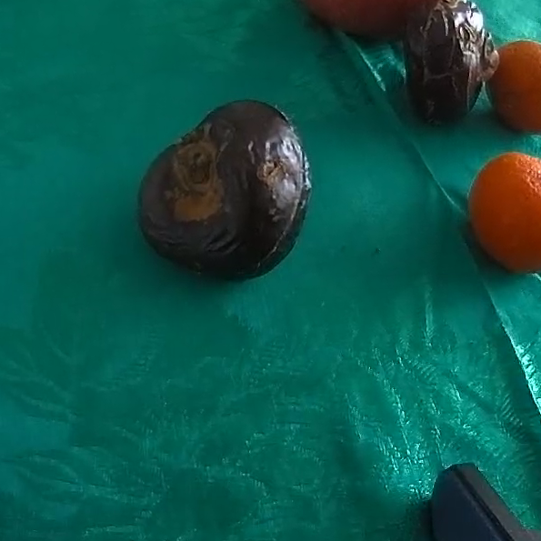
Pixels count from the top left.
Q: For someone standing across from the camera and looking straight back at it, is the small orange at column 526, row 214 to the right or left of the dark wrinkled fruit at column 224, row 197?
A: left
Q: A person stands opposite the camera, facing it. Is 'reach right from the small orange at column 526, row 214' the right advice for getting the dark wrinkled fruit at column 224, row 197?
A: yes
